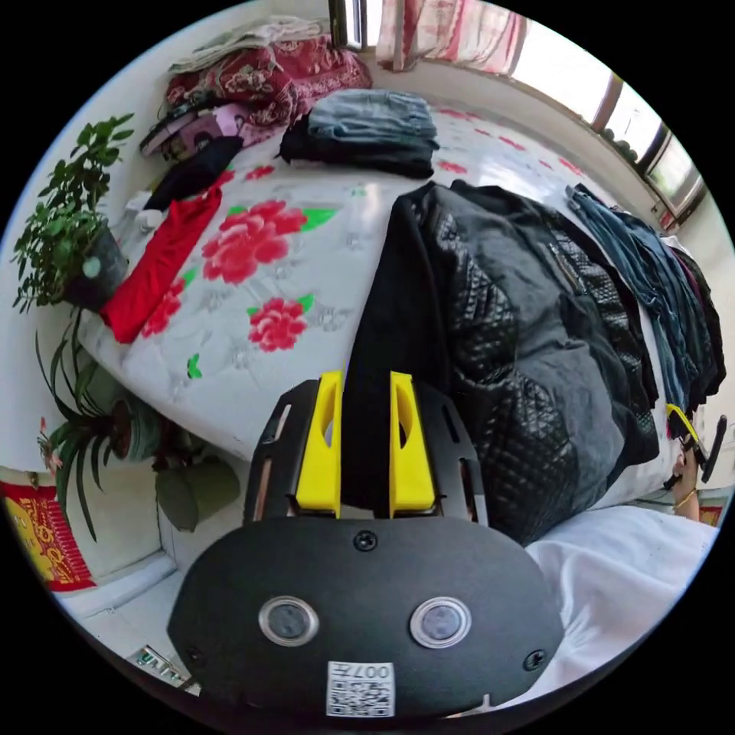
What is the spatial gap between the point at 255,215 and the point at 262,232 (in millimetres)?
69

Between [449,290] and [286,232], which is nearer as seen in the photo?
[449,290]

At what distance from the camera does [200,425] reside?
23.6cm

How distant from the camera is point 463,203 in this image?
310 mm

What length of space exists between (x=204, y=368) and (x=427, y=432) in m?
0.301

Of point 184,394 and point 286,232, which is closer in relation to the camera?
point 184,394

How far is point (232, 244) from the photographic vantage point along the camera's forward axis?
302mm

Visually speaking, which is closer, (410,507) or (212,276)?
(410,507)

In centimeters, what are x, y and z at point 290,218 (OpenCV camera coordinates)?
(-14.5, -27.8, 31.4)

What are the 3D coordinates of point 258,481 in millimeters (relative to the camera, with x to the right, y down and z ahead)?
(-40, 38, 64)

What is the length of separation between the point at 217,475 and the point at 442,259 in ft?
4.160

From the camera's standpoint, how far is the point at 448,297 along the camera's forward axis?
0.816 feet

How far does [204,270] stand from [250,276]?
118mm

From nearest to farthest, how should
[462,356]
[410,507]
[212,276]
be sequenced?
[410,507]
[462,356]
[212,276]

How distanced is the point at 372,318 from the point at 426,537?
0.235 meters

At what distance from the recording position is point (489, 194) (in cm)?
34.6

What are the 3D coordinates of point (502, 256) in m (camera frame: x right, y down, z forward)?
(0.212, -0.186, 0.278)

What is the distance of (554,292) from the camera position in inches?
10.58

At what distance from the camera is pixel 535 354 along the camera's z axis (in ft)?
0.784

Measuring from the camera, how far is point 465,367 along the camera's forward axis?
229 mm

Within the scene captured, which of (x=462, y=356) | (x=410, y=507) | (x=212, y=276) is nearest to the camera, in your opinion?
(x=410, y=507)

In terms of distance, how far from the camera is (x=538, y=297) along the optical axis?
0.259 metres

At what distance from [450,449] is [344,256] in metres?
0.304
